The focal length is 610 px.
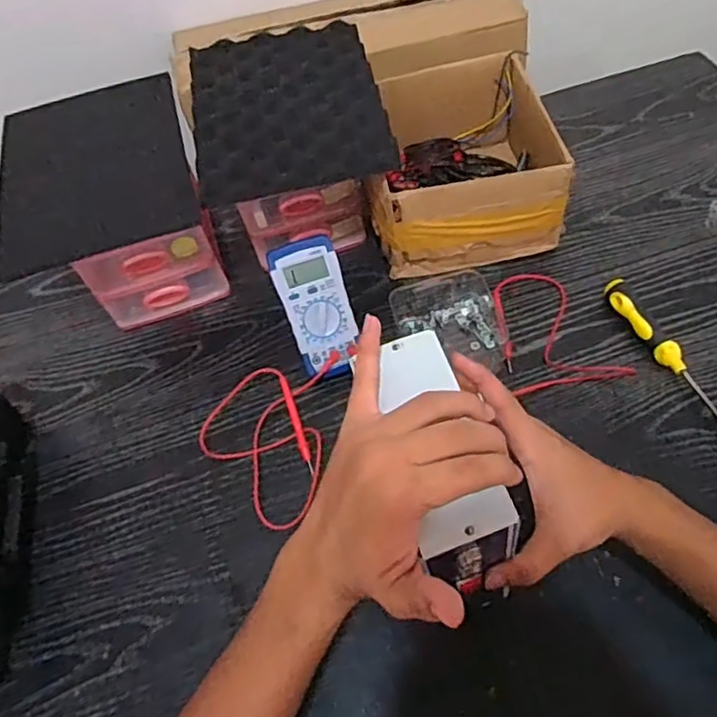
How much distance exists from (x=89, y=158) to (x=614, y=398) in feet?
1.940

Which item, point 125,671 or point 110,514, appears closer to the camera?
point 125,671

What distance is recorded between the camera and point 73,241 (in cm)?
63.5

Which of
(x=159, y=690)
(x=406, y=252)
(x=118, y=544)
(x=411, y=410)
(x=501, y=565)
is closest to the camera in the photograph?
(x=411, y=410)

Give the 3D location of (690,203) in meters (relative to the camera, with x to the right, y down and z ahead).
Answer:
(0.411, -0.192, 0.718)

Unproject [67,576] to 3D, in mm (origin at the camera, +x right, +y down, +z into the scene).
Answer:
(-255, 190, 581)

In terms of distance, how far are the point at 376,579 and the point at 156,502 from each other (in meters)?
0.334

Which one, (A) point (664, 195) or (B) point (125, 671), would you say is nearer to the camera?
(B) point (125, 671)

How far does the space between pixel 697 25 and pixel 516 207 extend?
1073 mm

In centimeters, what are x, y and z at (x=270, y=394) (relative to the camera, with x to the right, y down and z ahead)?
(-9.2, 3.6, 67.2)

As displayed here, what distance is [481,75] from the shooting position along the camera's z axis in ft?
2.344

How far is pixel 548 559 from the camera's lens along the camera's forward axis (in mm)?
412

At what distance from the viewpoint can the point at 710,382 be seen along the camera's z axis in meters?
0.601

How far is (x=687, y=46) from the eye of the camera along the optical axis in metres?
1.303

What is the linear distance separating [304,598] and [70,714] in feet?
0.967

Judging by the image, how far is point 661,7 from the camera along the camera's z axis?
1267 mm

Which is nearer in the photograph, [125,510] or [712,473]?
[712,473]

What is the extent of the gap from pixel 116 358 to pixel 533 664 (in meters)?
0.520

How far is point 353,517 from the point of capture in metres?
0.359

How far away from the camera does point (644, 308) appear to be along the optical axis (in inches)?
25.07

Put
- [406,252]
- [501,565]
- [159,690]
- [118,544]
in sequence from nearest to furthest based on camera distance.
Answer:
[501,565] → [159,690] → [118,544] → [406,252]

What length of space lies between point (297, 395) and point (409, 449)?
30.9cm

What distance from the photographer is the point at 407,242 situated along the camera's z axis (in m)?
0.655
